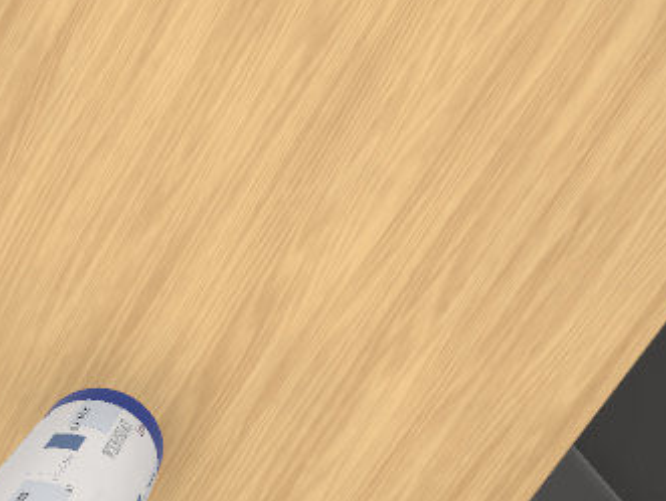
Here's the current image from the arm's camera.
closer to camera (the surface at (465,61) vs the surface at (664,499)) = surface at (465,61)
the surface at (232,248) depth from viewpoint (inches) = 12
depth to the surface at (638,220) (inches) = 13
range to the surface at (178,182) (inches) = 12
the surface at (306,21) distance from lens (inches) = 12
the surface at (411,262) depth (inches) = 13
